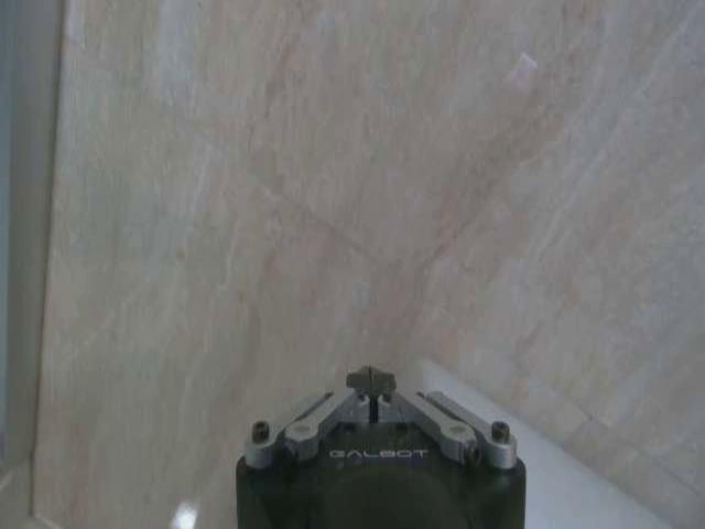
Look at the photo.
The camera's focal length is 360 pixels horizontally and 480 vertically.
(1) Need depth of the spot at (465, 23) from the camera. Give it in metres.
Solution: 0.265 metres
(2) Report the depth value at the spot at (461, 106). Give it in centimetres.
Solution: 28.2 centimetres
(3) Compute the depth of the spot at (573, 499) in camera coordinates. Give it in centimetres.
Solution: 30.9 centimetres
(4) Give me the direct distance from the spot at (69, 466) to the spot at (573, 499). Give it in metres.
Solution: 0.638 metres
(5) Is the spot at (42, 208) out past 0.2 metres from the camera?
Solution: yes
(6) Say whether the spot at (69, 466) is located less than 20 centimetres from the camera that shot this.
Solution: no
